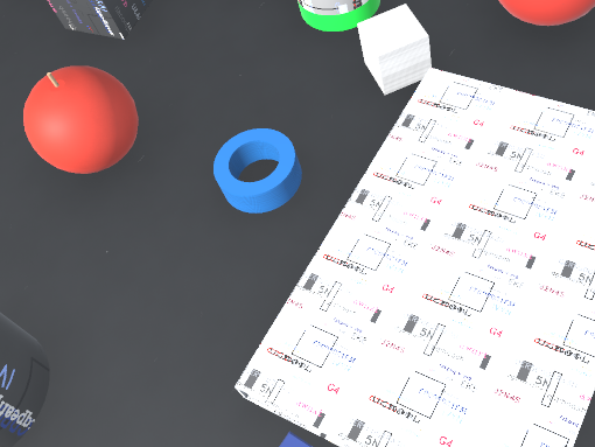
Input: Estimate depth: the cube at (394, 48). Tell me briefly.
Output: Approximately 44.0 cm.
Input: Depth reading at the book at (471, 294)? Tell me briefly.
Output: That's 35.7 cm.
Input: Distance of the spot at pixel (343, 330) from the lens? Tell me briefly.
Output: Looks like 36.3 cm.
Input: Which has the lower depth value, the spot at pixel (448, 393) or the spot at pixel (464, 83)? Tell me briefly.
Output: It looks like the spot at pixel (448, 393) is nearer.
Input: When you look at this picture and think about how far things are from the camera, which would you say is nearer, the spot at pixel (383, 320) or the spot at pixel (378, 18)? Tell me briefly.
Output: The spot at pixel (383, 320) is closest.
Input: How far away does the spot at pixel (337, 361) sit from the point where this was shot? Tell me briefly.
Output: Depth: 35.5 cm.
Input: what depth is the spot at pixel (442, 177) at
Tell me briefly.
Output: Roughly 40.0 cm from the viewpoint.
